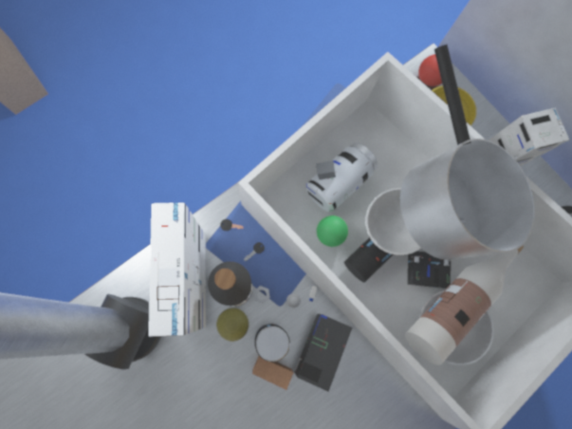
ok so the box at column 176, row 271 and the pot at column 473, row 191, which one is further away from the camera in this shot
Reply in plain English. Looks like the pot.
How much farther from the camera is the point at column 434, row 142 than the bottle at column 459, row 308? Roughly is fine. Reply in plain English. Approximately 15 centimetres.
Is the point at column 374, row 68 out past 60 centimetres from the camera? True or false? True.
